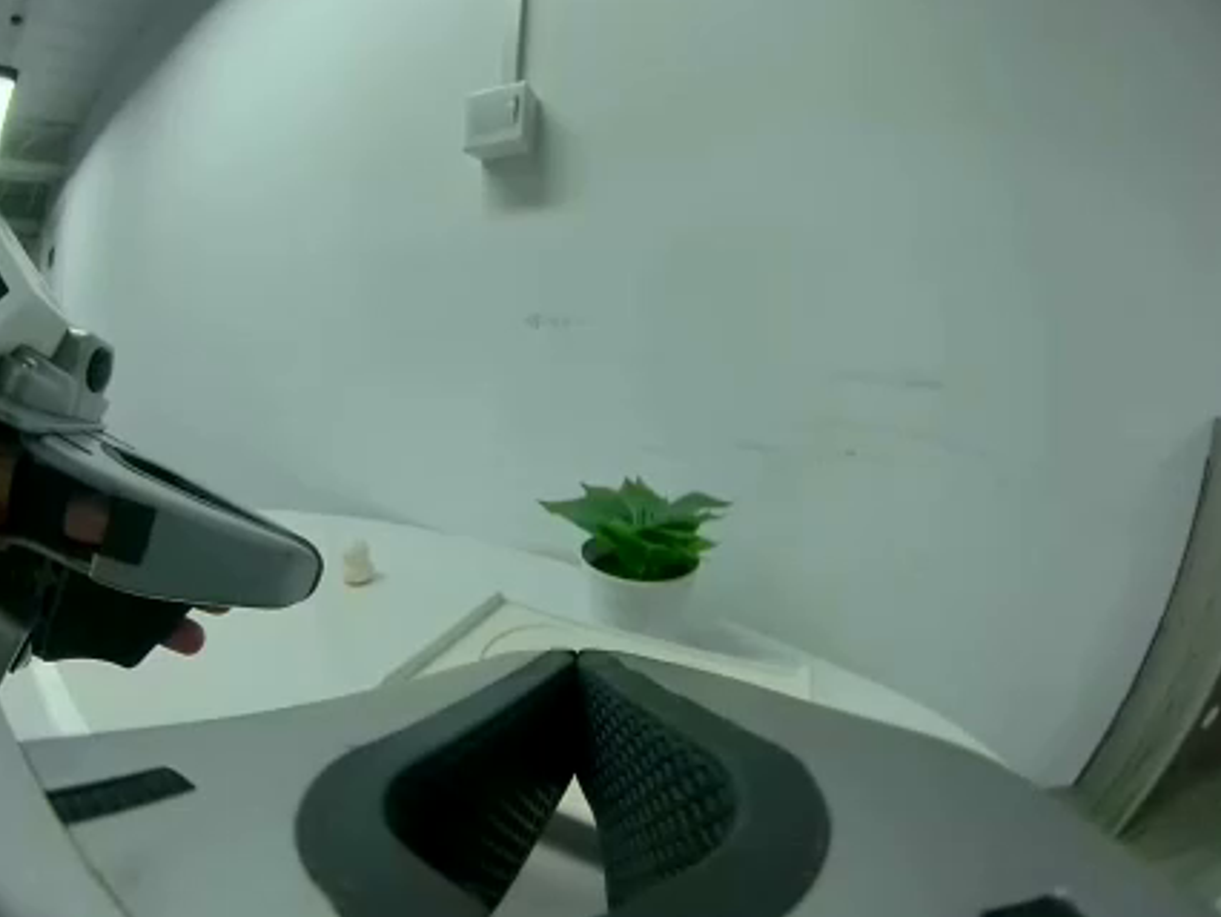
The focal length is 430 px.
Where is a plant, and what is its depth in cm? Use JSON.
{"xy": [646, 540], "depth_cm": 36.0}
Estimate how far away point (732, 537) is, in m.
0.517
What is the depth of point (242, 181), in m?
0.754
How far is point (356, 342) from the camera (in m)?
0.683
